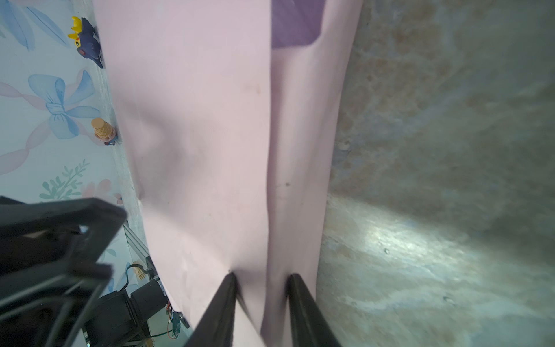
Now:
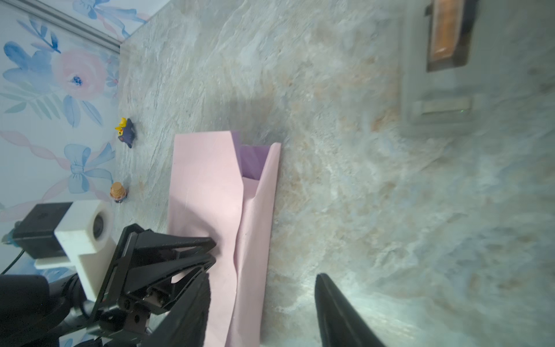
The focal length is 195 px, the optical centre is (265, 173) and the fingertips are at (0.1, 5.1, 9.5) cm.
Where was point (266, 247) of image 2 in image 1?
[323, 197]
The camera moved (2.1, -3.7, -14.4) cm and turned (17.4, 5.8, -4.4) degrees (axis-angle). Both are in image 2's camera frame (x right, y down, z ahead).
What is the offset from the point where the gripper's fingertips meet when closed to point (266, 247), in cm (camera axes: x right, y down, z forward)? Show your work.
Match in image 1: (323, 197)
Lens distortion: small
Corrected for the turn = (323, 197) rotated by (-17.4, -5.8, 4.4) degrees = (302, 264)
Disparity in x = 302 - 266 = 36 px
Pixels from centre = 302 - 265 = 37 px
Depth = (focal length × move right - pixels from centre × move ahead) / disparity = (195 × 2.1 - 37 × (-14.4)) / 36 = (409.5 - (-532.8)) / 36 = 942.3 / 36 = 26.2 cm
Right of the camera ≈ 0.2 cm
Down from the camera ≈ 9.3 cm
From the fingertips = (right, down, depth) - fingertips = (0.2, 9.3, 26.2) - (0.1, 5.1, 9.5) = (0.1, 4.2, 16.7) cm
Would the fingertips close on that exact spot? no
